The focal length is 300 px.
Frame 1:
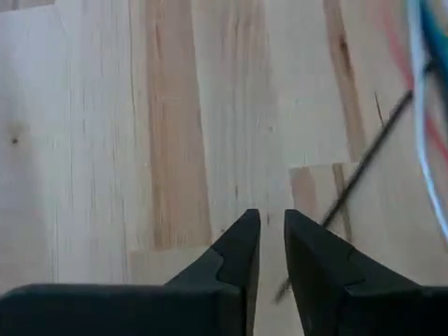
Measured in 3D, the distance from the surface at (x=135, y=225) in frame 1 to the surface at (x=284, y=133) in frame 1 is 9.5cm.
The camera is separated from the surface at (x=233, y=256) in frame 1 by 6.8cm.
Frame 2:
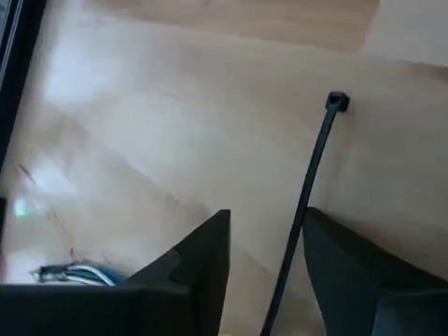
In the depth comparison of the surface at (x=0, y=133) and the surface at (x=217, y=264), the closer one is the surface at (x=217, y=264).
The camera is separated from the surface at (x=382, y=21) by 9.2cm.
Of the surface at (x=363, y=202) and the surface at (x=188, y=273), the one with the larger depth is the surface at (x=363, y=202).
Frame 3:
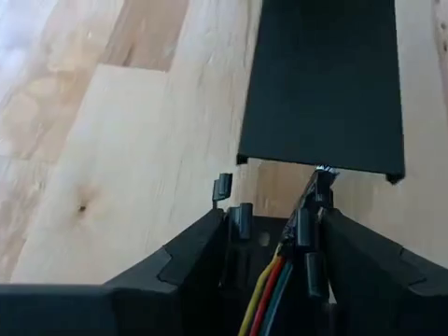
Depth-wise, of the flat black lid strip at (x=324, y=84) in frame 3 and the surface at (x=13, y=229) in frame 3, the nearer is the flat black lid strip at (x=324, y=84) in frame 3.
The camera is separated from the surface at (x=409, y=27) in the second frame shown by 8.6cm.
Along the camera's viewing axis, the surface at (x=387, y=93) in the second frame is 8.9cm out.
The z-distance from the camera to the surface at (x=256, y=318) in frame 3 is 9.8cm.
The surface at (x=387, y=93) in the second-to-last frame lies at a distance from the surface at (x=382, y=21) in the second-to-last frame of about 2.4cm.
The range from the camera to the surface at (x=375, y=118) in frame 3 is 9.7cm.
